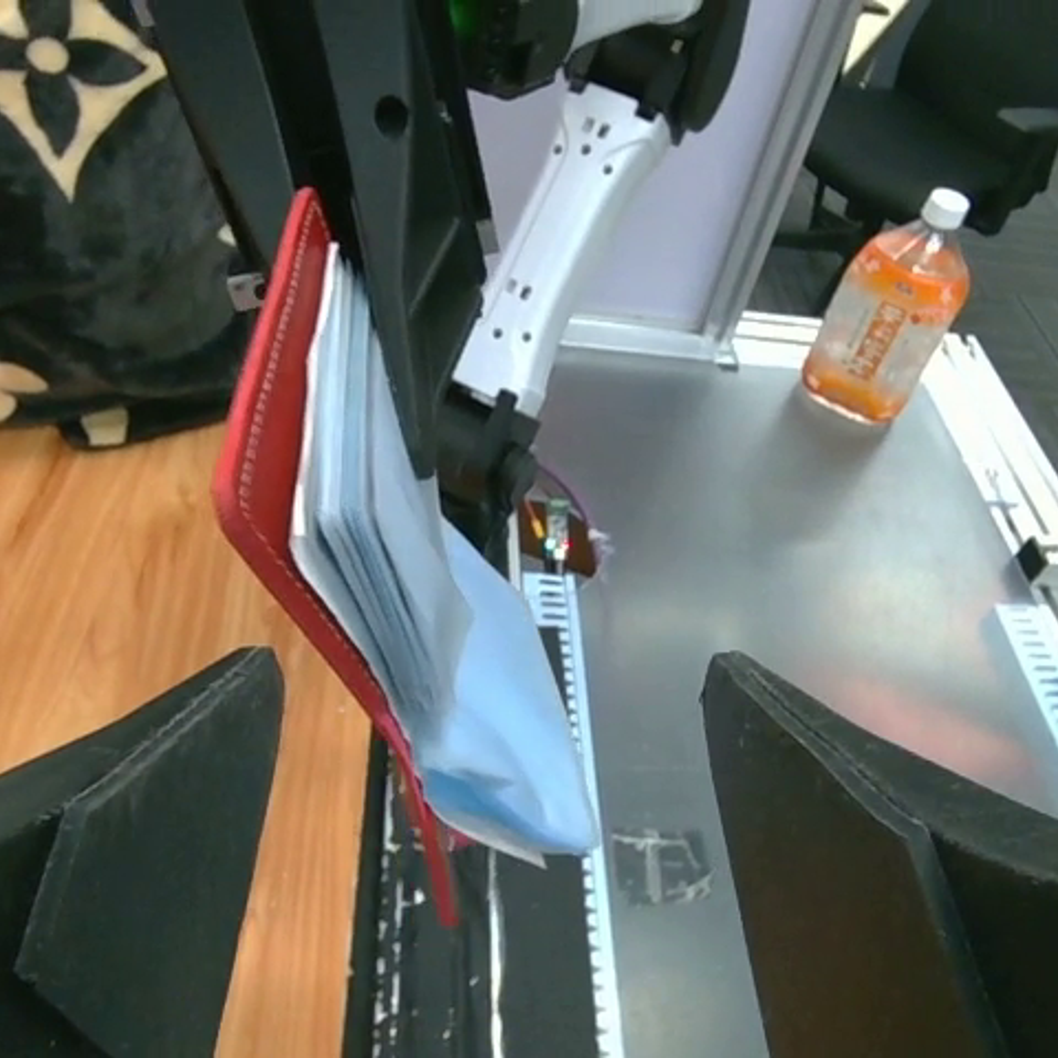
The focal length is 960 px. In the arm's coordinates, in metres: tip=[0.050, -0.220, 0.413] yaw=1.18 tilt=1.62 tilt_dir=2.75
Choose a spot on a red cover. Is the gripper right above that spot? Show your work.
Red cover: pixel (256, 472)
Where the gripper would land: below the image
Error right in the image ≈ -0.037 m
Error up in the image ≈ 0.019 m
Image right, in the arm's axes = (cos(yaw), sin(yaw)) = (cos(1.18), sin(1.18)) = (0.381, 0.925)
Image up, in the arm's axes = (-sin(yaw), cos(yaw)) = (-0.925, 0.381)
Move = error right * image right + error up * image up = -0.037 * (0.381, 0.925) + 0.019 * (-0.925, 0.381) = (-0.032, -0.027) m
Goal = tip + move = (0.050, -0.220) + (-0.032, -0.027) = (0.018, -0.247) m
Distance to move = sqrt((-0.032)^2 + (-0.027)^2) = 0.042 m
Lined up (within 0.02 m)? 0.042 >= 0.02, so no
